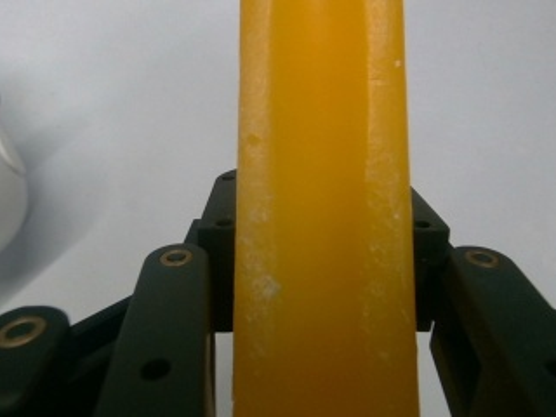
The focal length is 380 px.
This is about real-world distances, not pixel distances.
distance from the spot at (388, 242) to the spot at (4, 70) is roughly 26.0 centimetres
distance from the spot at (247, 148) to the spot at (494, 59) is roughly 25.2 centimetres
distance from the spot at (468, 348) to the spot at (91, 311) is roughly 19.2 centimetres
